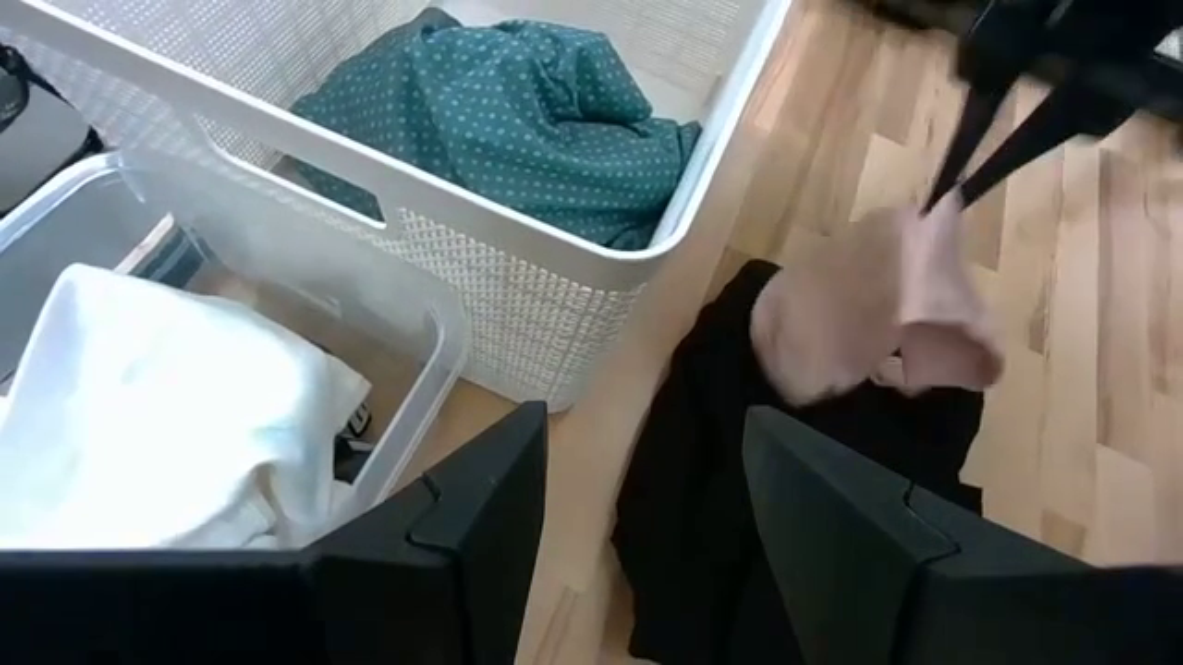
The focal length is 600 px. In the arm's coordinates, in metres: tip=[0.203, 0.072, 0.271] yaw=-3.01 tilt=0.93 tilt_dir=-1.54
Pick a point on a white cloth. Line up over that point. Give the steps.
White cloth: at (159, 416)
Where the gripper would land: (549, 630)
Offset right in the image ≈ -0.154 m
Offset up in the image ≈ 0.049 m
Image right, in the arm's axes = (cos(yaw), sin(yaw)) = (cos(-3.01), sin(-3.01)) = (-0.991, -0.131)
Image up, in the arm's axes = (-sin(yaw), cos(yaw)) = (0.131, -0.991)
Move = offset right × image right + offset up × image up = -0.154 × (-0.991, -0.131) + 0.049 × (0.131, -0.991) = (0.159, -0.028) m
Target = tip + move = (0.203, 0.072) + (0.159, -0.028) = (0.362, 0.044) m
Length of the move = √(0.159² + (-0.028)²) = 0.161 m
Lined up before moving (within 0.02 m)? 0.161 ≥ 0.02, so no
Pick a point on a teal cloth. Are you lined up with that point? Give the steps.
Teal cloth: at (527, 120)
Where the gripper would land: (549, 630)
Offset right in the image ≈ -0.033 m
Offset up in the image ≈ 0.251 m
Image right, in the arm's axes = (cos(yaw), sin(yaw)) = (cos(-3.01), sin(-3.01)) = (-0.991, -0.131)
Image up, in the arm's axes = (-sin(yaw), cos(yaw)) = (0.131, -0.991)
Move = offset right × image right + offset up × image up = -0.033 × (-0.991, -0.131) + 0.251 × (0.131, -0.991) = (0.066, -0.244) m
Target = tip + move = (0.203, 0.072) + (0.066, -0.244) = (0.269, -0.172) m
Length of the move = √(0.066² + (-0.244)²) = 0.253 m
Lined up (within 0.02 m)? 0.253 ≥ 0.02, so no
